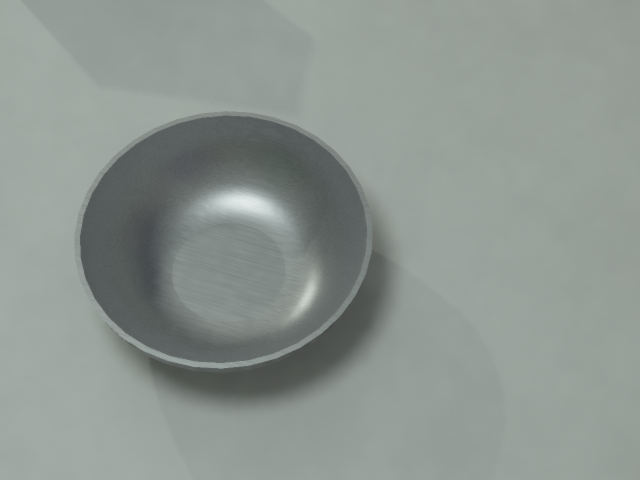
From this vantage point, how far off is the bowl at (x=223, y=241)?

30.4 inches

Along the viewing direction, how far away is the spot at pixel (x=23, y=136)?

32.1 inches

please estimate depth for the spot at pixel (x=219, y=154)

30.7 inches

